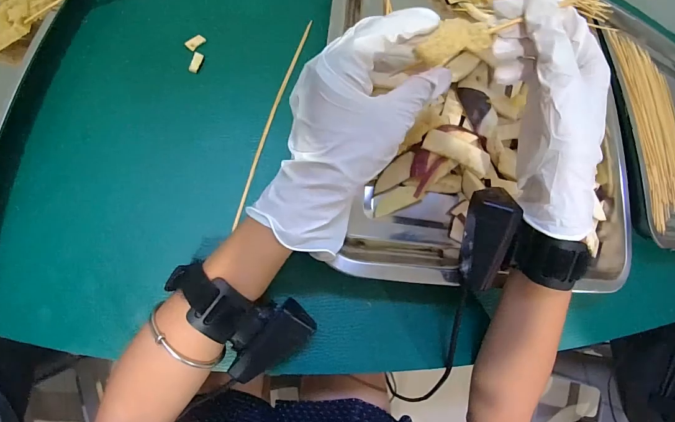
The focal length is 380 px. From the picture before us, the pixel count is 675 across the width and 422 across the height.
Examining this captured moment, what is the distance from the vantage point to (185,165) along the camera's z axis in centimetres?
30.6

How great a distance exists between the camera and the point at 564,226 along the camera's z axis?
0.21m

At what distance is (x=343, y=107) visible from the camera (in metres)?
0.20

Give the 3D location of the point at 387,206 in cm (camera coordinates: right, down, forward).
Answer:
(4.2, -0.4, 32.1)

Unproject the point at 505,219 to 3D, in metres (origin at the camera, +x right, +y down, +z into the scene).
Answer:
(0.108, 0.005, 0.230)

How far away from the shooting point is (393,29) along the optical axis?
19.8cm

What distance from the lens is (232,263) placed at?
229 millimetres

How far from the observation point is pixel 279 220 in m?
0.22

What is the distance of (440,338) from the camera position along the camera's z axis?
1.037ft

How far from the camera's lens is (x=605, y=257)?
34.3cm

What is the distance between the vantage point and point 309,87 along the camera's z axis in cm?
20.6

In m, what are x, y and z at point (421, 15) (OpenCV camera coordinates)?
(0.051, -0.118, 0.205)

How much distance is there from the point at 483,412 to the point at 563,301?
0.12m

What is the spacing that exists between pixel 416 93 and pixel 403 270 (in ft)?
0.42
